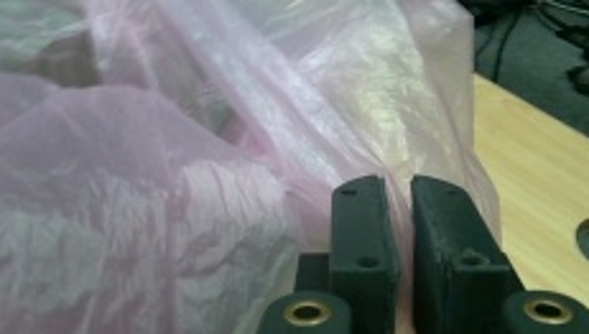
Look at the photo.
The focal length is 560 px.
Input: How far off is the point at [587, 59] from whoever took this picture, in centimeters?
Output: ~154.6 centimeters
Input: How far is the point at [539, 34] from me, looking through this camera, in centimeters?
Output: ~167.8 centimeters
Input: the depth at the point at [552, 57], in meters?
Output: ~1.598 meters
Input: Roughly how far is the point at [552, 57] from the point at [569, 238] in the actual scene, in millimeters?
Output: ~1425 millimeters
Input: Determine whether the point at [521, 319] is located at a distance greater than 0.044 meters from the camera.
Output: yes
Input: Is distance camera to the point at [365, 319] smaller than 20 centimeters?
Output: yes
